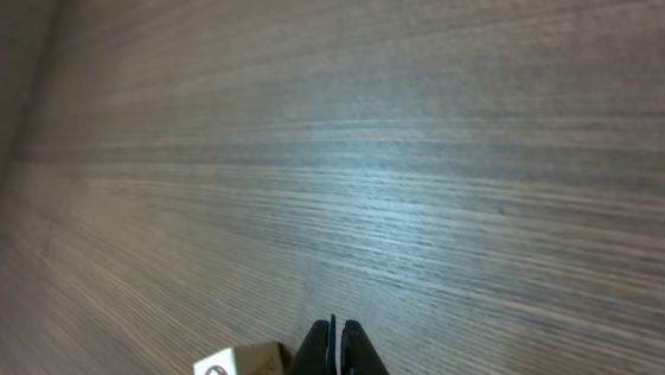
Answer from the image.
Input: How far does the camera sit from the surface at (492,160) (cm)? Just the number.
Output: 14.9
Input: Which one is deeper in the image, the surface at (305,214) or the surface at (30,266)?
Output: surface at (30,266)
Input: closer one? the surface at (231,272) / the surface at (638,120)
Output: surface at (638,120)
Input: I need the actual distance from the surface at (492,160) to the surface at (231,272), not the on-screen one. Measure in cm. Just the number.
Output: 15.5
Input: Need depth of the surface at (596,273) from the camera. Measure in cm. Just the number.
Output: 12.1
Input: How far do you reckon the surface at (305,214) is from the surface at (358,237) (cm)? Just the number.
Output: 3.6
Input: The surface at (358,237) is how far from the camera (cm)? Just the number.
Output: 17.8
